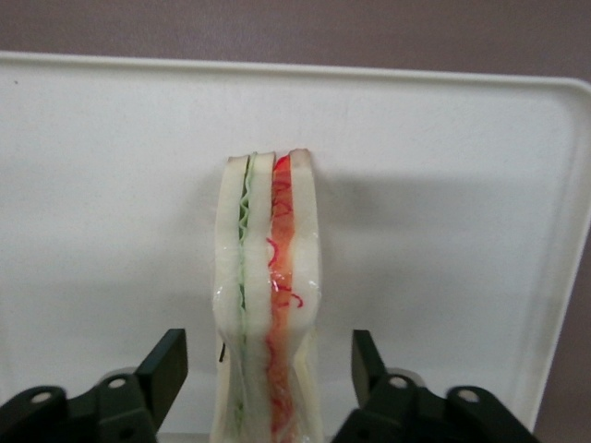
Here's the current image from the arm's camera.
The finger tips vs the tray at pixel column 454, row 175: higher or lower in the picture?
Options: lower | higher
lower
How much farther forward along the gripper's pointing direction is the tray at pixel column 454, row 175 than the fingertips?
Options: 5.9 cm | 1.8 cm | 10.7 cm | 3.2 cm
5.9 cm
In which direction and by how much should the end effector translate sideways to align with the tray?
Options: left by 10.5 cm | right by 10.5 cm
right by 10.5 cm
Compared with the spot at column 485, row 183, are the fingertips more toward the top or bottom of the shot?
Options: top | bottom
bottom
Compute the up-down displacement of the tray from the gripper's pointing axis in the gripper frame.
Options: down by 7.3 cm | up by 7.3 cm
up by 7.3 cm
